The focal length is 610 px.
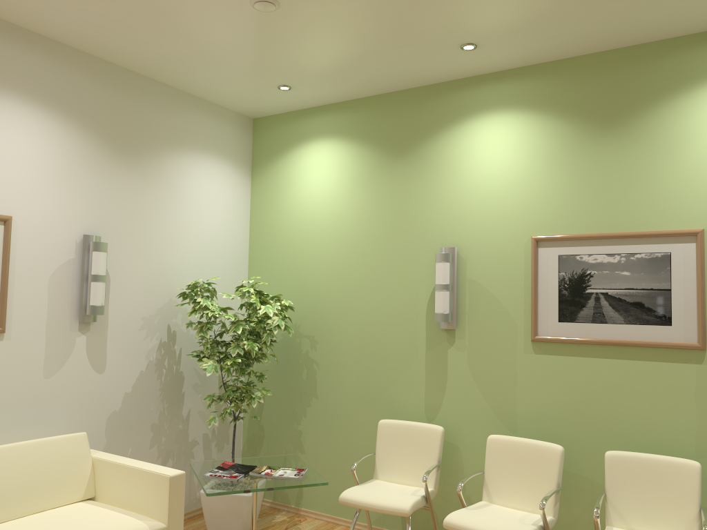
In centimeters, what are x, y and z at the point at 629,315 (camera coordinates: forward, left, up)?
(373, -168, -31)

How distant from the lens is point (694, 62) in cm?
363

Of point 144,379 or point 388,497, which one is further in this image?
point 144,379

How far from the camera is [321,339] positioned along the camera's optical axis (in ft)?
16.2

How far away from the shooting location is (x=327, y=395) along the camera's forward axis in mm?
4878

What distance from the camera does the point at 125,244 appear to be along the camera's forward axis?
171 inches

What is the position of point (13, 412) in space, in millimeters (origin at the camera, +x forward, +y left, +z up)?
(3673, 2040, -884)

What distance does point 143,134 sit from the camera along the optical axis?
451 centimetres

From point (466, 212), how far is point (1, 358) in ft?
10.2

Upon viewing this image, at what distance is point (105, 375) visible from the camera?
4.21 metres

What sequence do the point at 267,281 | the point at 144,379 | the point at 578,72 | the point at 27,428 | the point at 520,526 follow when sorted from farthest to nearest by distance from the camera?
the point at 267,281 > the point at 144,379 > the point at 578,72 > the point at 27,428 > the point at 520,526

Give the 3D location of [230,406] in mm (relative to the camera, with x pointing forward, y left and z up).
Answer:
(4604, 927, -1067)

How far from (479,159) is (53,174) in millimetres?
2841

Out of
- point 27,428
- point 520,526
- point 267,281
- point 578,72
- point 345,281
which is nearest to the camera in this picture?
point 520,526

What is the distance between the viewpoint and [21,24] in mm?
3725

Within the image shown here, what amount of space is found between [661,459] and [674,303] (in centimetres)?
90

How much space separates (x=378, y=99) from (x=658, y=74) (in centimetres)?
198

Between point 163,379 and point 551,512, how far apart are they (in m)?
2.85

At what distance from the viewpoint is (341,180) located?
195 inches

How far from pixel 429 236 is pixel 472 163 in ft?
1.98

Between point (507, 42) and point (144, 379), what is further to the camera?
point (144, 379)

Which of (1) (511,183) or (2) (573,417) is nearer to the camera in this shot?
(2) (573,417)

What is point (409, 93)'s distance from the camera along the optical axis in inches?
184
